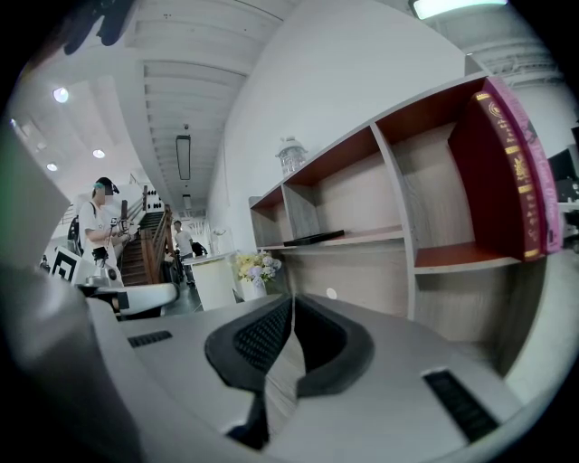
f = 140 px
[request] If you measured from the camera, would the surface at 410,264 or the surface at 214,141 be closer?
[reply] the surface at 410,264
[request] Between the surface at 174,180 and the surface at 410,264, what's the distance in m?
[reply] 4.09 meters
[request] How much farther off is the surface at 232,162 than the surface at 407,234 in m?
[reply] 1.17 meters
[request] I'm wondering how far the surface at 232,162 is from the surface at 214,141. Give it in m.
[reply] 1.20 meters
